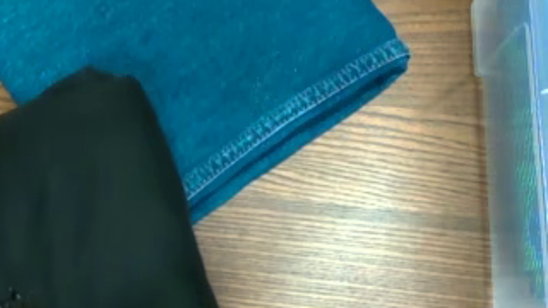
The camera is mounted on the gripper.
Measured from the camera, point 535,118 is 262 millimeters away.
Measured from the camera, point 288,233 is 371 millimeters away.
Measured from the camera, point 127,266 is 301 millimeters away.
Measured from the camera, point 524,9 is 283 millimeters away.
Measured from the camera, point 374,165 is 383 millimeters away.
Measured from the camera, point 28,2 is 358 millimeters away.
